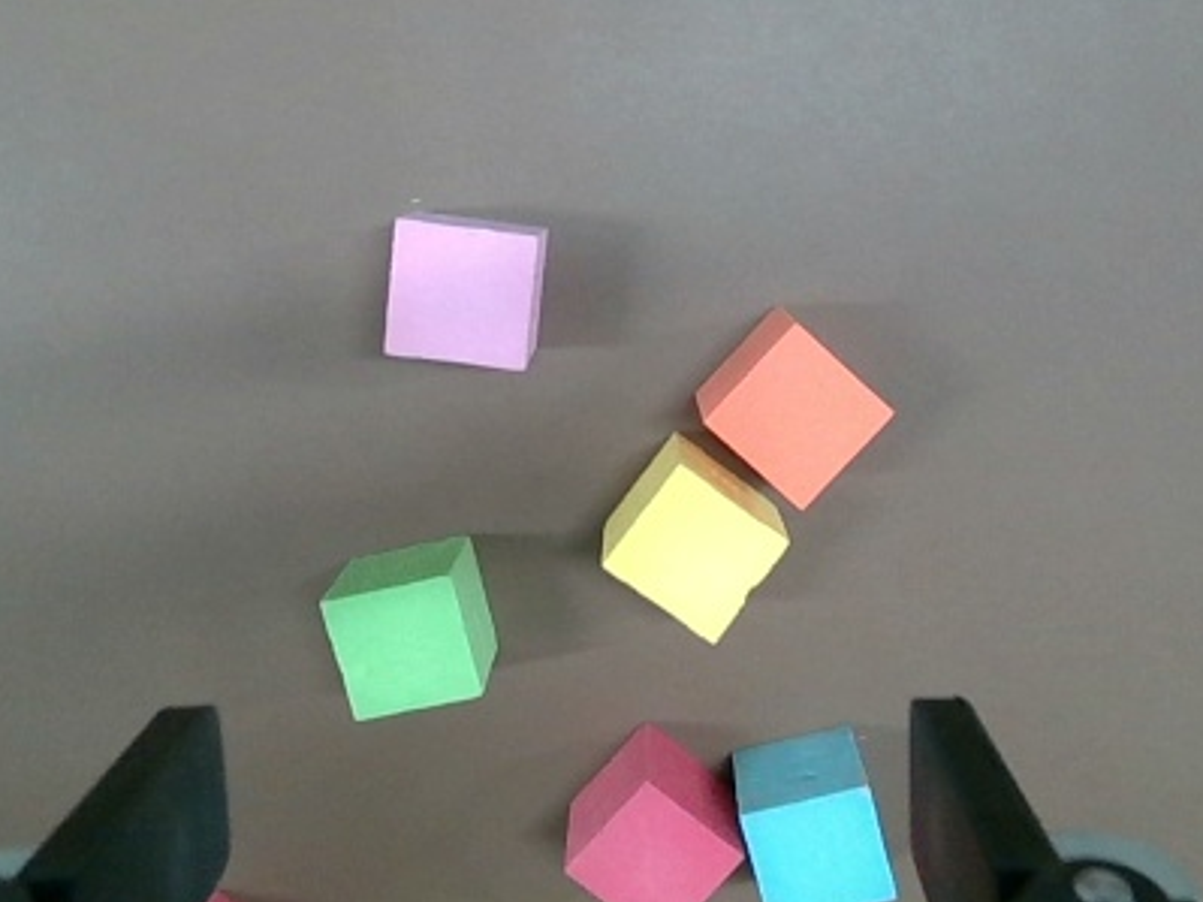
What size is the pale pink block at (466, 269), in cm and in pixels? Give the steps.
Physical size ~ 6.4 cm
Edges: (457, 364), (472, 217)
Size in pixels = sqrt((472 - 457)**2 + (364 - 217)**2) = 148 px
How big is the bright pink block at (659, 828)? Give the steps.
Physical size ~ 7.8 cm
Edges: (598, 897), (711, 771)
Size in pixels = sqrt((711 - 598)**2 + (897 - 771)**2) = 169 px
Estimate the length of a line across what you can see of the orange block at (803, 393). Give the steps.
Physical size ~ 5.9 cm
Edges: (745, 458), (836, 358)
Size in pixels = sqrt((836 - 745)**2 + (458 - 358)**2) = 135 px
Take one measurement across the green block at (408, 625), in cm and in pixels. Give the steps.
Physical size ~ 7.6 cm
Edges: (390, 550), (429, 708)
Size in pixels = sqrt((429 - 390)**2 + (708 - 550)**2) = 163 px
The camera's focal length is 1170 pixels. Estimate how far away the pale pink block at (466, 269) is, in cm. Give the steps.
Distance from the camera = focal length * physical size / size in pixels = 1170 * 6.4 / 148 = 50.6 cm
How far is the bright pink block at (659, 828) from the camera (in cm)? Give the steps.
Distance from the camera = focal length * physical size / size in pixels = 1170 * 7.8 / 169 = 54.0 cm
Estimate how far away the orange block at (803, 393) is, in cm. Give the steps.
Distance from the camera = focal length * physical size / size in pixels = 1170 * 5.9 / 135 = 51.1 cm
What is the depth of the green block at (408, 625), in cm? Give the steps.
Distance from the camera = focal length * physical size / size in pixels = 1170 * 7.6 / 163 = 54.6 cm
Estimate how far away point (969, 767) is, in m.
0.127
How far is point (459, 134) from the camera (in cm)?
55.0
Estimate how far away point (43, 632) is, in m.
0.577
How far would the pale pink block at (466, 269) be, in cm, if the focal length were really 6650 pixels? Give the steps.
Distance from the camera = focal length * physical size / size in pixels = 6650 * 6.4 / 148 = 287.6 cm
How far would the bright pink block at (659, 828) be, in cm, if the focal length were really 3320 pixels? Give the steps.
Distance from the camera = focal length * physical size / size in pixels = 3320 * 7.8 / 169 = 153.2 cm
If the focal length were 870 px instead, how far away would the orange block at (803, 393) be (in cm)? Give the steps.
Distance from the camera = focal length * physical size / size in pixels = 870 * 5.9 / 135 = 38.0 cm
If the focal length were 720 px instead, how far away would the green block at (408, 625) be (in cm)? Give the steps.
Distance from the camera = focal length * physical size / size in pixels = 720 * 7.6 / 163 = 33.6 cm
